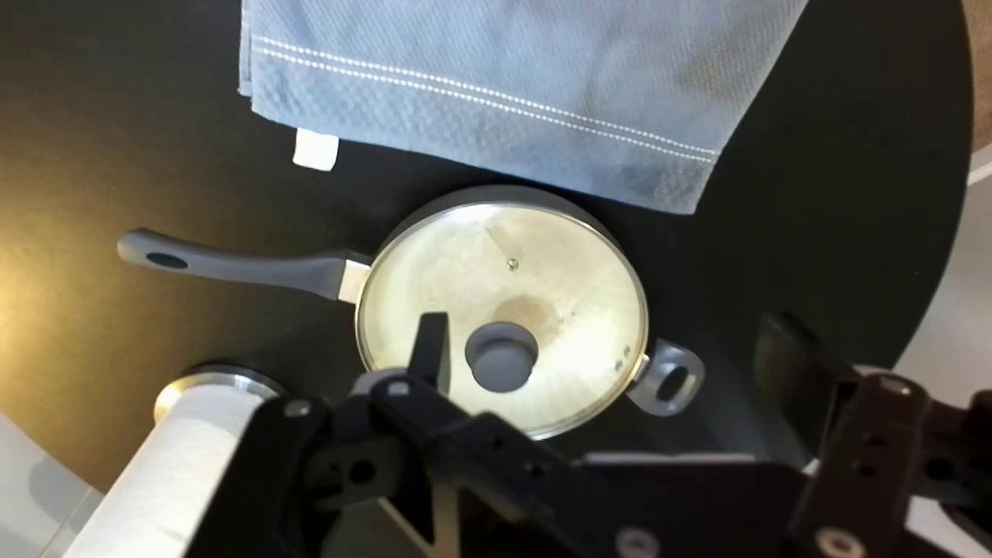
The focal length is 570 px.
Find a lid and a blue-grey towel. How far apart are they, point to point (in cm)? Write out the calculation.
Lid: at (497, 262), depth ~ 53.2 cm
Blue-grey towel: at (583, 95), depth ~ 49.9 cm
Gap in the image plane ~ 16.4 cm
Depth gap = 53.2 - 49.9 = 3.3 cm
Straight-line distance = sqrt(gap in the image plane**2 + depth gap**2) = sqrt(16.4**2 + 3.3**2) = 16.7 cm
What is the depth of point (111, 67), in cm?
48.2
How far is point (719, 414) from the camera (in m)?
0.70
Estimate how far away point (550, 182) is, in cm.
53.9
